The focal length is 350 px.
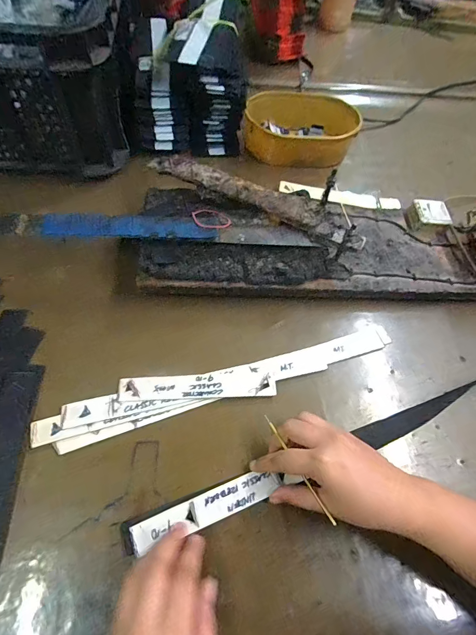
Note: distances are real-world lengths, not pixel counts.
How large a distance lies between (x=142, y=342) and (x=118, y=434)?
0.361 ft

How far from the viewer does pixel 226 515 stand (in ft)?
1.044

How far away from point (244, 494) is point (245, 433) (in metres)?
0.057

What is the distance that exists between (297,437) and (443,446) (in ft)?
0.588

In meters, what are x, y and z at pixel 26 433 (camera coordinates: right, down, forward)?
(-0.204, 0.112, 0.342)

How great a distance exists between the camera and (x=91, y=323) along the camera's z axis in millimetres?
416

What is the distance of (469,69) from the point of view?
103.2 centimetres

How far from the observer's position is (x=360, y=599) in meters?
0.303

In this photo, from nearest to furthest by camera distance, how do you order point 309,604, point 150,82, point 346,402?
point 309,604 → point 346,402 → point 150,82

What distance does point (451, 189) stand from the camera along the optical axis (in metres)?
0.605

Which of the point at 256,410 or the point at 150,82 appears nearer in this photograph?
the point at 256,410

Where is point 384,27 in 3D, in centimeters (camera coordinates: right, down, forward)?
(43.8, -86.6, 105.7)

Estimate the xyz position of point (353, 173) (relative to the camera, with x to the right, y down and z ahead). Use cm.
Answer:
(20.0, -24.9, 61.5)

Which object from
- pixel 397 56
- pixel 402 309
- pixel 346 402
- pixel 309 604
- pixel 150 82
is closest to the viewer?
pixel 309 604

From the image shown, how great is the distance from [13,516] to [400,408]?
1.290 feet

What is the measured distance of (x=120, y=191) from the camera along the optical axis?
573 millimetres

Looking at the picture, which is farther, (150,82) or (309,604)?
(150,82)

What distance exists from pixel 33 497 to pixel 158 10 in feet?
3.116

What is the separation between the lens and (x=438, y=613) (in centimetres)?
30.0

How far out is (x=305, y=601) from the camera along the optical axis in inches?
11.80

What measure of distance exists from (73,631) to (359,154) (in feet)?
2.539

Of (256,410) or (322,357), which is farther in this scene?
(322,357)

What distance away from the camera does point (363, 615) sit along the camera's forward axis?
29.7 centimetres
